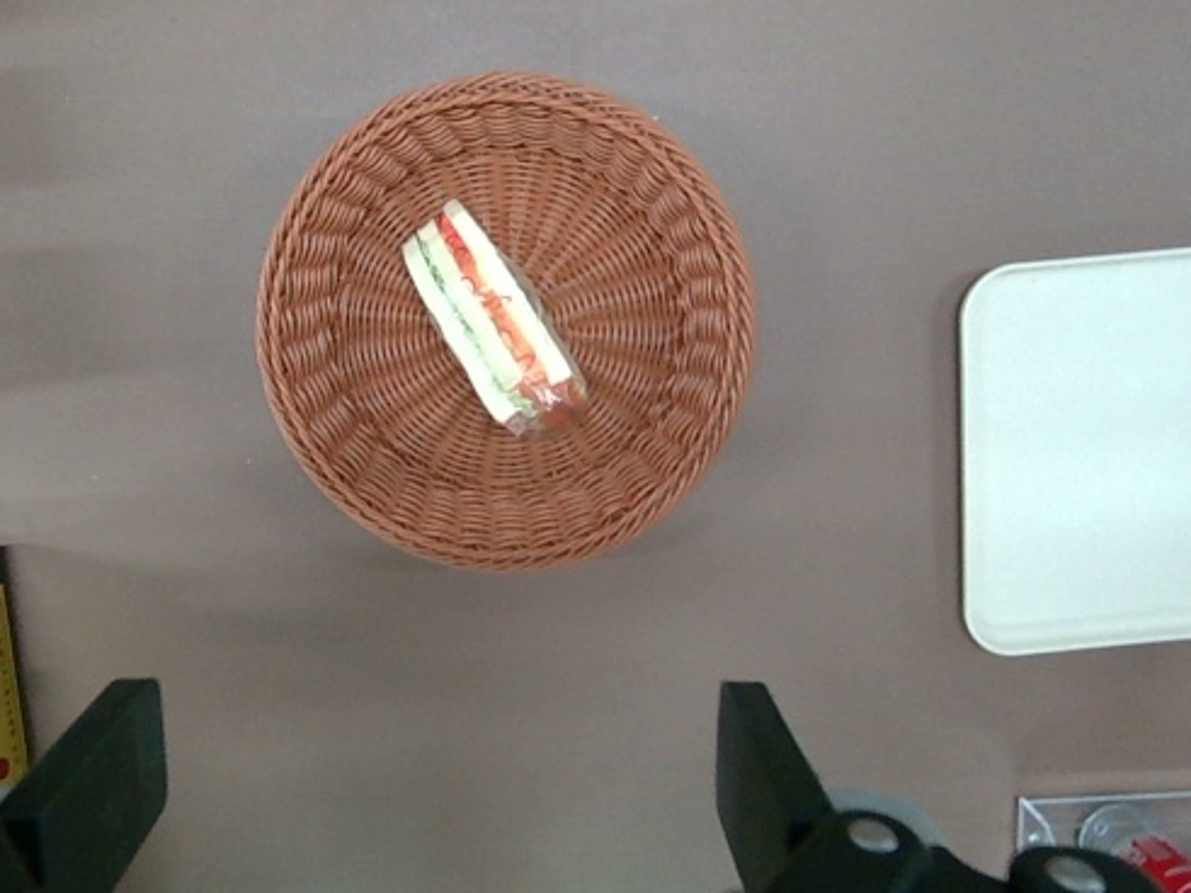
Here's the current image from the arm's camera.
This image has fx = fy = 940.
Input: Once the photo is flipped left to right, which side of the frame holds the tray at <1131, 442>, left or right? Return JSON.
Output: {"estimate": "left"}
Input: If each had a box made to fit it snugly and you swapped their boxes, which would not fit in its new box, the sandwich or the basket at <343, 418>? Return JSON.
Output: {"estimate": "the basket"}
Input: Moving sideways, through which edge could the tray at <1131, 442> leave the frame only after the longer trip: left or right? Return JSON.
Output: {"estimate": "left"}
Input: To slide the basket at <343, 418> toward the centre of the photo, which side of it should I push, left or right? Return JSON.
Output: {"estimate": "left"}
